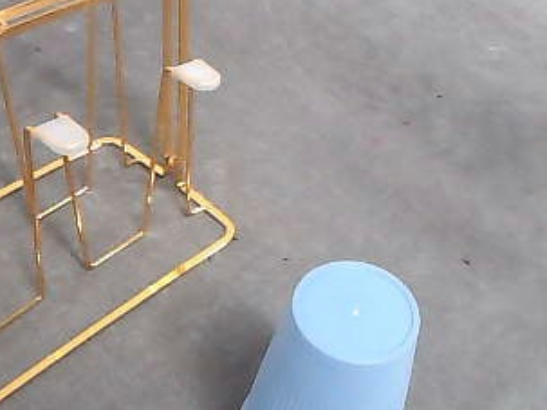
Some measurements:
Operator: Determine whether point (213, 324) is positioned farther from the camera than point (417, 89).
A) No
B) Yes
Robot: A
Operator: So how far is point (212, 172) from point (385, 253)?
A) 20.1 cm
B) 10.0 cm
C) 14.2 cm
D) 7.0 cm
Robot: C
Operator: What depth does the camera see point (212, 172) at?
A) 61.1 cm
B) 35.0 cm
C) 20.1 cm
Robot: A
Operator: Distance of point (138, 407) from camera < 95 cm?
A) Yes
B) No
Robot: A
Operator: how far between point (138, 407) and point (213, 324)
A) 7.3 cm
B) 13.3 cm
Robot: A
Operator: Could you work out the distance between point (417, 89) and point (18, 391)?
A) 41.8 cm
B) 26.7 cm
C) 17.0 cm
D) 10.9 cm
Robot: A
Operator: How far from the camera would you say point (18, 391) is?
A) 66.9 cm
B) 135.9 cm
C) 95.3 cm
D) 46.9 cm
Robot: D
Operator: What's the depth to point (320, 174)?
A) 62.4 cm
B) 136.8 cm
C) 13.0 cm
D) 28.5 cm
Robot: A
